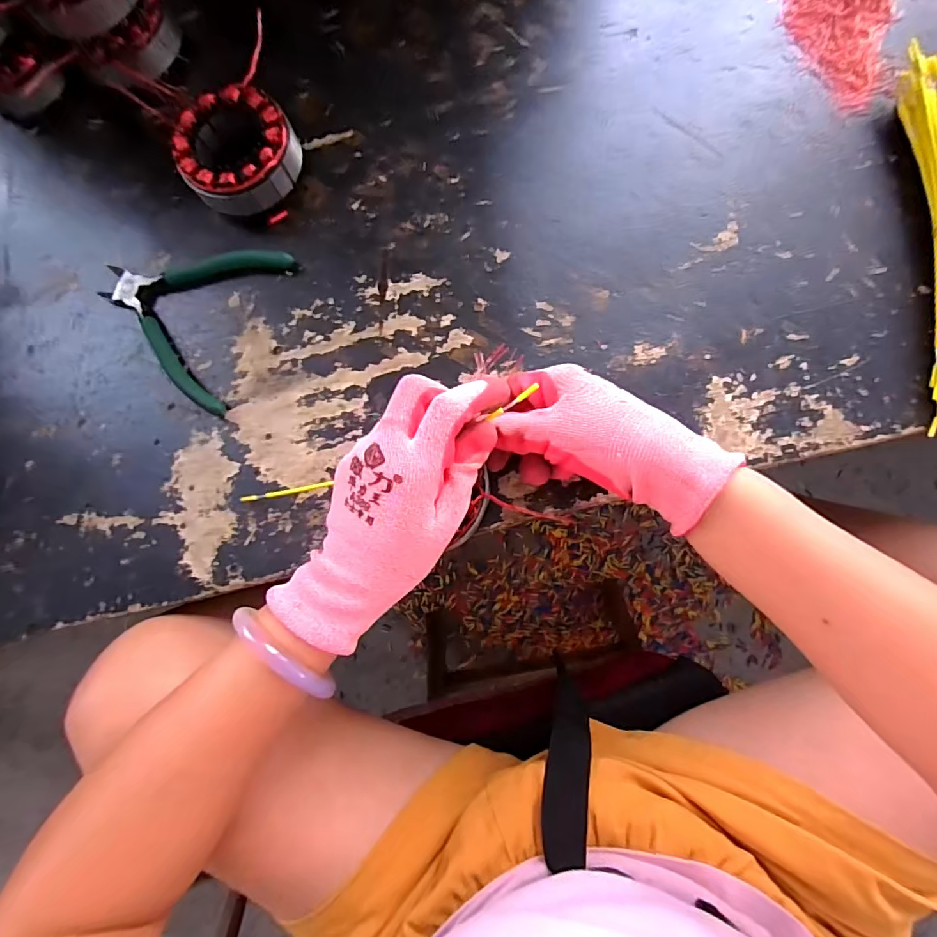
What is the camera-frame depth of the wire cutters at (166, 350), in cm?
37.3
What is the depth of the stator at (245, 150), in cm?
37.4
